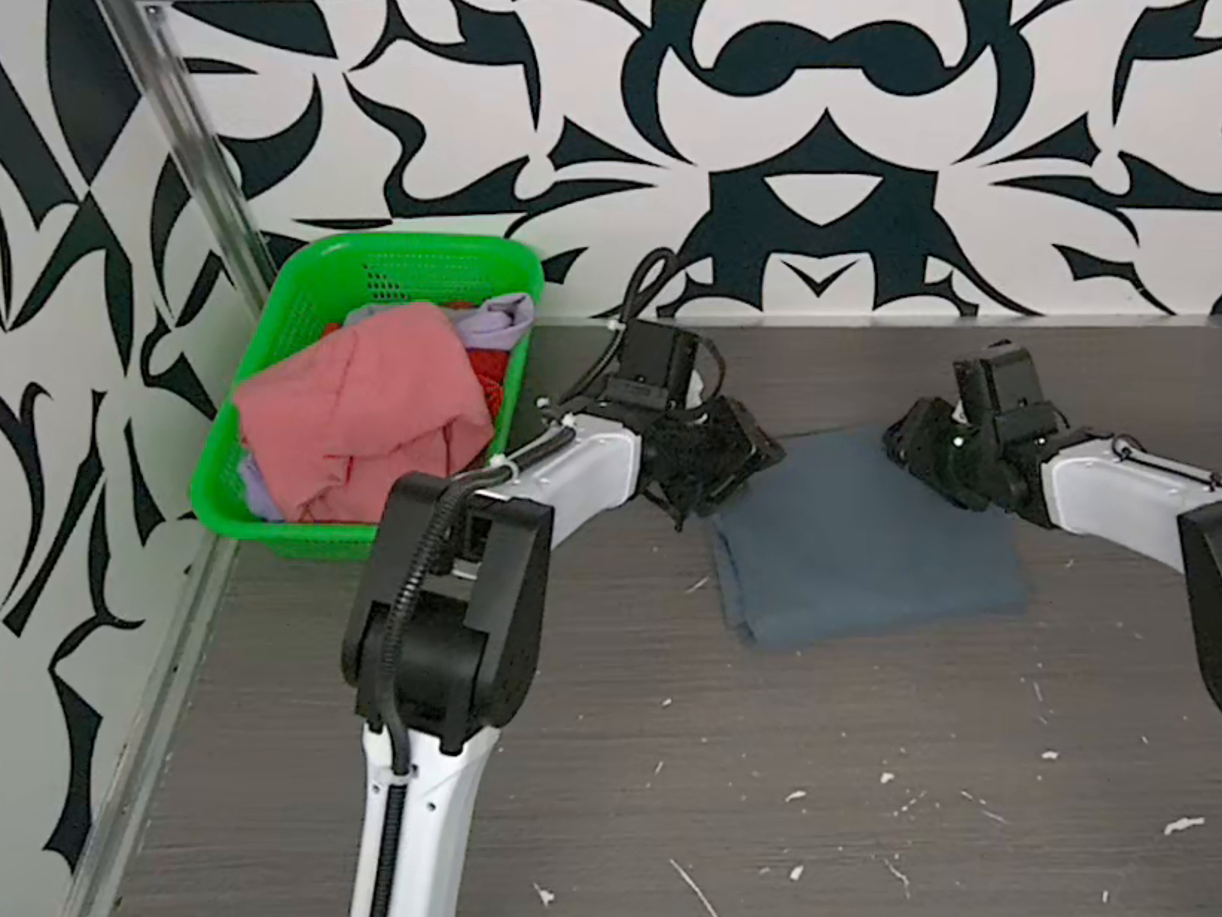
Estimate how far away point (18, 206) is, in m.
0.854
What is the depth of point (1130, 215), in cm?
118.0
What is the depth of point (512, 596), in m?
0.615
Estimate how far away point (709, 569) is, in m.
1.030
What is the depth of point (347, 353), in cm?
101.9
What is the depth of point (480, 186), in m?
1.150
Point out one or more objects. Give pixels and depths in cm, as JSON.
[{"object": "green plastic basket", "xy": [328, 277], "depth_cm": 117.7}]
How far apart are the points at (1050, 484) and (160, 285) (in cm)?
82.9
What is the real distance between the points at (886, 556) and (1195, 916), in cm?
37.5
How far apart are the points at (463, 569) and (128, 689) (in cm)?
59.2
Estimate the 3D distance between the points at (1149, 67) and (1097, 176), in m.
0.125
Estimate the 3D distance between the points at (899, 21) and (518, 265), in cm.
46.0
